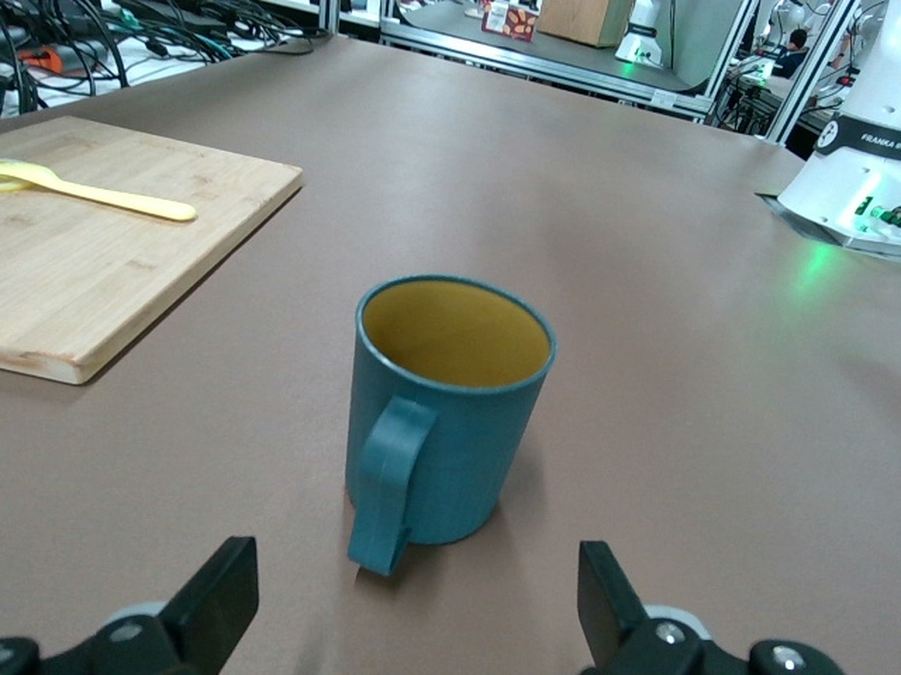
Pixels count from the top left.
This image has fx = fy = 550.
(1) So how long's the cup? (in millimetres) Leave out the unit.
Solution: 119
